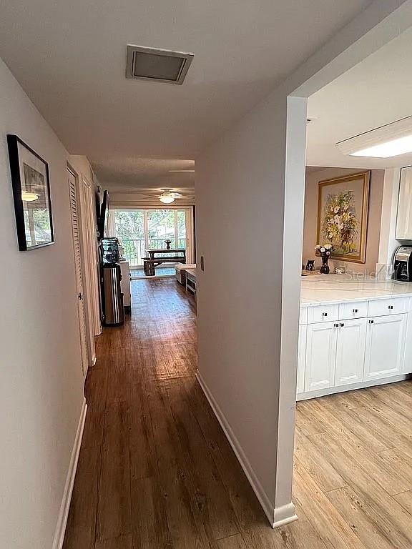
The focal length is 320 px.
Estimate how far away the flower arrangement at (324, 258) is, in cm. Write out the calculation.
Opposite edges: (325, 244), (325, 274)
Actual size ≈ 38.7 cm
Size in pixels = 274 − 244 = 30 px
Depth = focal length × actual size / size in pixels = 320 × 38.7 / 30 = 412.8 cm
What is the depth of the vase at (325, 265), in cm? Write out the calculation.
Opposite edges: (326, 255), (324, 274)
Actual size ≈ 24.7 cm
Size in pixels = √((326 − 324)² + (274 − 255)²) = 19 px
Depth = focal length × actual size / size in pixels = 320 × 24.7 / 19 = 416.0 cm
